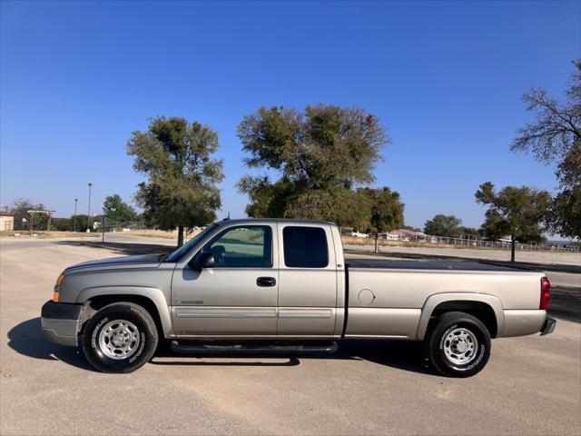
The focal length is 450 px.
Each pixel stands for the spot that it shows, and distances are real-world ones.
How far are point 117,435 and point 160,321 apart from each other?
5.34ft

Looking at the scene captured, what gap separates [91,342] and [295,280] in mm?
2376

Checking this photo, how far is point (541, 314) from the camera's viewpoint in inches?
209

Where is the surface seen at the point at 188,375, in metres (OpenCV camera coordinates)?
(-1.15, 1.77, 5.02)

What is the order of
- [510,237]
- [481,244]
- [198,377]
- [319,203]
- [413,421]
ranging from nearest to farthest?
[413,421] → [198,377] → [319,203] → [510,237] → [481,244]

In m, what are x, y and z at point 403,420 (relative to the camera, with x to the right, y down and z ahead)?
(1.02, 1.83, 4.04)

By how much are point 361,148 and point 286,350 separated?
66.1ft

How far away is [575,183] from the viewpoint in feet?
41.9

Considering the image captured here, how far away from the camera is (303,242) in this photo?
532cm

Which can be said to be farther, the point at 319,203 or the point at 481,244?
the point at 481,244

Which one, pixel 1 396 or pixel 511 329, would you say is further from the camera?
pixel 511 329

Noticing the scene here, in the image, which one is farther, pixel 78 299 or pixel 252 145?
pixel 252 145

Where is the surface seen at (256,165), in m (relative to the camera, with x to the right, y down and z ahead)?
(-1.92, -2.94, 25.11)

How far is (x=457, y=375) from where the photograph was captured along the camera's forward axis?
5250mm

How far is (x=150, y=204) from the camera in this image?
26.9 metres

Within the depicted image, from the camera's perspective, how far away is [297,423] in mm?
3895

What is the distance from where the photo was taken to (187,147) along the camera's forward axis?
27.3 meters

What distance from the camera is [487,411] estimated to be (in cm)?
432

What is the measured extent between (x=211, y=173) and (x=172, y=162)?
2345 mm

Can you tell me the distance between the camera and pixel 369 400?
14.7ft

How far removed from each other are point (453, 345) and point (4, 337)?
6170 mm

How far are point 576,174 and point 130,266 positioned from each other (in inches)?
489

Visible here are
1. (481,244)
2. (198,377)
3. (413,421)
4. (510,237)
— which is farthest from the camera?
(481,244)
